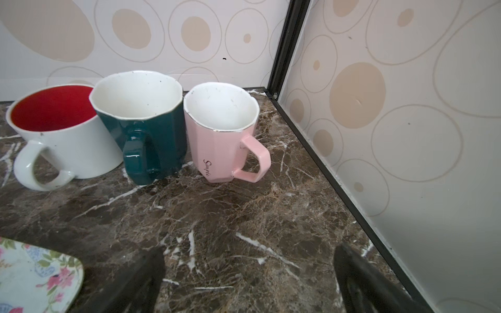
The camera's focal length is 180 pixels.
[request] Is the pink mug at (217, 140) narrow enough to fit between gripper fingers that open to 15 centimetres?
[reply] Yep
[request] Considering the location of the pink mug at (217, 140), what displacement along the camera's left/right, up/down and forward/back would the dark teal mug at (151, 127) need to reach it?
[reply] Right: 6.2 centimetres; down: 1.2 centimetres; forward: 0.8 centimetres
